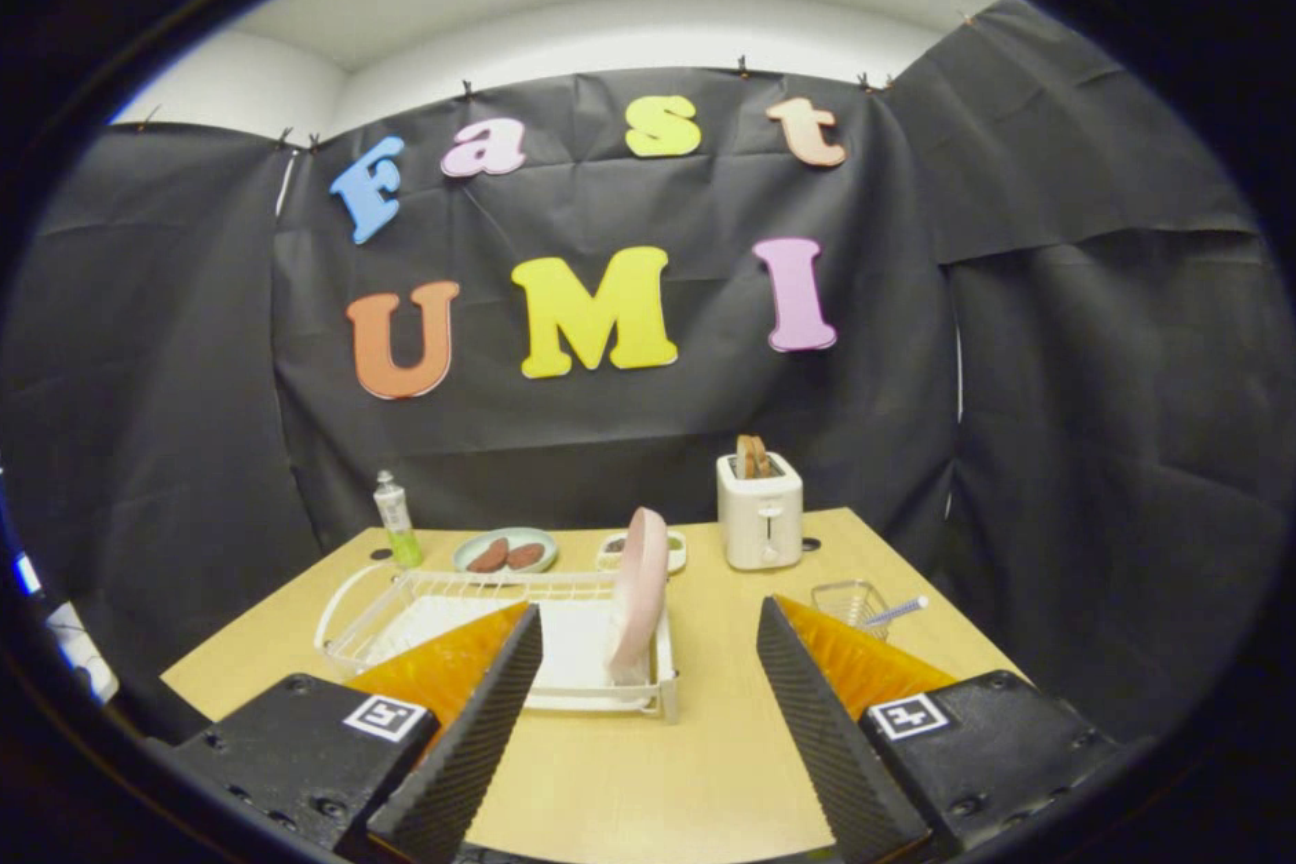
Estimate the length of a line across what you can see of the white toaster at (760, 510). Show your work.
Physical size ≈ 12.5 cm
Opposite edges: (717, 513), (801, 509)
Size in the image = sqrt((801 - 717)^2 + (513 - 509)^2) = 84 px
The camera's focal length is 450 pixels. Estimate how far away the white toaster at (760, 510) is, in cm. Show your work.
Distance = focal length * physical size / size in the image = 450 * 12.5 / 84 = 67.0 cm
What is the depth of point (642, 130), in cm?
79.5
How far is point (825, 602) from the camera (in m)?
0.42
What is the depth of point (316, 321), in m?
0.84
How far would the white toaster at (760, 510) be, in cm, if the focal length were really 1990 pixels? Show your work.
Distance = focal length * physical size / size in the image = 1990 * 12.5 / 84 = 296.1 cm
